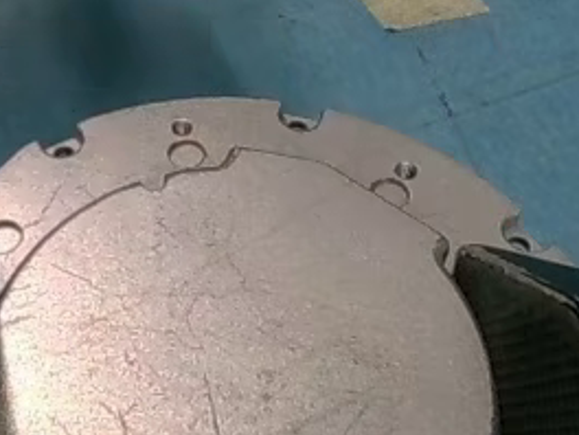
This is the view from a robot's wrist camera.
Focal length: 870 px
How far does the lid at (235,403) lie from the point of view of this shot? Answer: about 8.9 cm
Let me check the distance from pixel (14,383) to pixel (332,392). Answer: about 3.3 cm
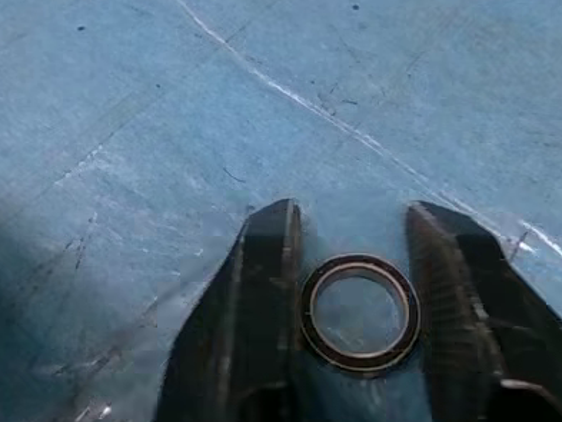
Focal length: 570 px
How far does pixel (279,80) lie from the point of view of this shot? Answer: about 12.6 cm
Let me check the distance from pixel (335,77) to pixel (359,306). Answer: about 5.5 cm
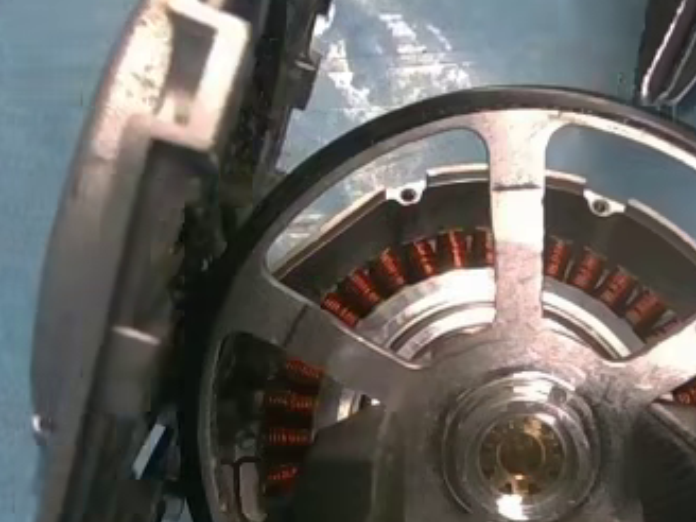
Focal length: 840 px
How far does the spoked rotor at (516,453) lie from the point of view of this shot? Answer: about 9.9 cm
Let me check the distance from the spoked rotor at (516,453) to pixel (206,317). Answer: about 4.1 cm
